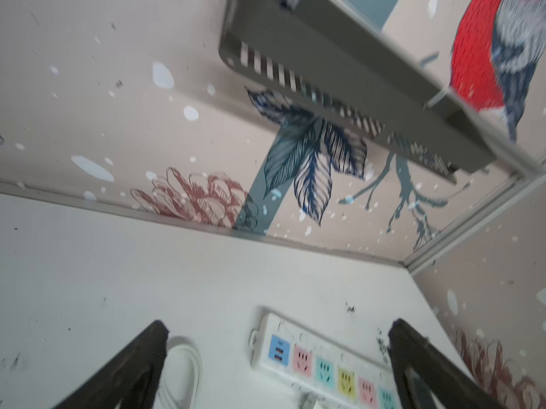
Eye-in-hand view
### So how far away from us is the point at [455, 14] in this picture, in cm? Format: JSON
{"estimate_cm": 35}

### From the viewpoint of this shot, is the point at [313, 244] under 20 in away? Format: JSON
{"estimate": false}

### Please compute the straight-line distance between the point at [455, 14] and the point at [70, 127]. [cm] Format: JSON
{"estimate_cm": 62}

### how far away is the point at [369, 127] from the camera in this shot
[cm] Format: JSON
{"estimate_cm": 27}

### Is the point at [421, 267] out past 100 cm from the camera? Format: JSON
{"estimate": false}

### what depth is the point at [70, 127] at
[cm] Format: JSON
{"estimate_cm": 36}

